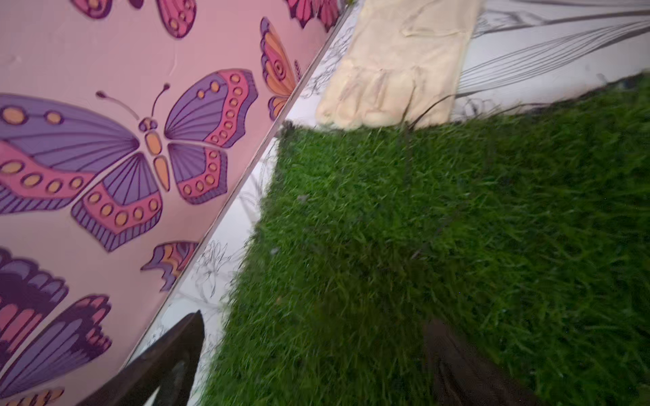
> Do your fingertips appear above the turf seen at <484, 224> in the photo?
no
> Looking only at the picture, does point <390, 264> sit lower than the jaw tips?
no
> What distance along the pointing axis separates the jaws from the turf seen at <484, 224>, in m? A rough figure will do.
0.05 metres
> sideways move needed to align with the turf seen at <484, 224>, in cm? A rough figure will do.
10 centimetres right
